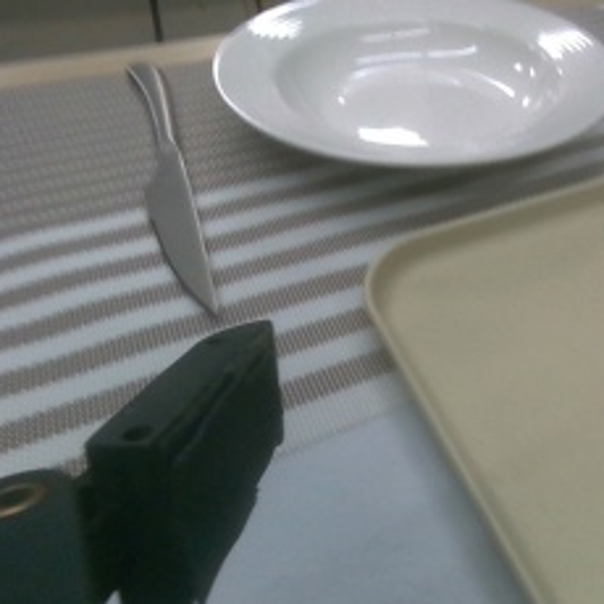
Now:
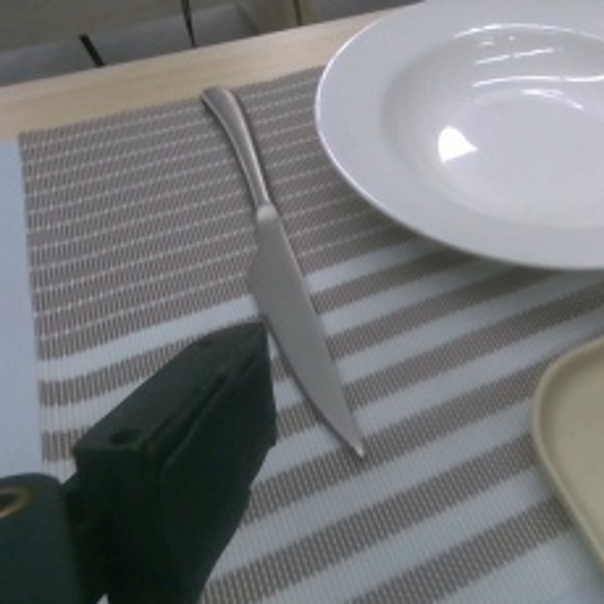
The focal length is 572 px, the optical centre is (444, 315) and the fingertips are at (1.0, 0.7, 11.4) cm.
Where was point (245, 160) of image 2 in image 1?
[156, 112]
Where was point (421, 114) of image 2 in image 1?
[312, 78]
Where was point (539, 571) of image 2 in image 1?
[361, 398]
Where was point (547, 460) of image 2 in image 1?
[379, 321]
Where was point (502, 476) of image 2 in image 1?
[341, 333]
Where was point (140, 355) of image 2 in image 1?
[34, 250]
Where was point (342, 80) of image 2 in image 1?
[242, 47]
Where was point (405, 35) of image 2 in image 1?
[302, 22]
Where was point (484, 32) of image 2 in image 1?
[370, 21]
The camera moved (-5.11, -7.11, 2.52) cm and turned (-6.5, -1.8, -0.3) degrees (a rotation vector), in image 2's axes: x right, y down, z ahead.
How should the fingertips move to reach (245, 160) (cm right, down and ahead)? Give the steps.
Same point in image 1: (156, 112)
Lens distortion: small
Corrected for the turn = (156, 112) rotated by (6.5, 1.8, 0.3) degrees = (166, 38)
Disparity in y = 38 - 160 = -122 px
Pixels from centre = 38 - 315 = -277 px
Depth = (focal length * move down - pixels from centre * move ahead) / disparity = (572 * (-7.11) - (-277) * 2.52) / (-122) = (-4066.92 - (-698.04)) / (-122) = -3368.88 / (-122) = 27.6 cm
Right of the camera = (x - centre x) * depth / focal length = (245 - 444) * 27.6 / 572 = -9.6 cm
Down from the camera = (y - centre y) * depth / focal length = (160 - 315) * 27.6 / 572 = -7.5 cm
Offset = (right, down, depth) - fingertips = (-9.6, -7.5, 27.6) - (1.0, 0.7, 11.4) = (-10.6, -8.2, 16.2) cm
Between the fingers? no
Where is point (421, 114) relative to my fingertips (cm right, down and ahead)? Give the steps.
Same point in image 1: (312, 78)
Lens distortion: small
Corrected for the turn = (312, 78) rotated by (6.5, 1.8, 0.3) degrees = (325, -1)
Disparity in y = -1 - 114 = -115 px
Pixels from centre = -1 - 315 = -316 px
Depth = (focal length * move down - pixels from centre * move ahead) / disparity = (572 * (-7.11) - (-316) * 2.52) / (-115) = (-4066.92 - (-796.32)) / (-115) = -3270.6 / (-115) = 28.4 cm
Right of the camera = (x - centre x) * depth / focal length = (421 - 444) * 28.4 / 572 = -1.1 cm
Down from the camera = (y - centre y) * depth / focal length = (114 - 315) * 28.4 / 572 = -10.0 cm
Offset = (right, down, depth) - fingertips = (-1.1, -10.0, 28.4) - (1.0, 0.7, 11.4) = (-2.1, -10.7, 17.0) cm
Between the fingers? no
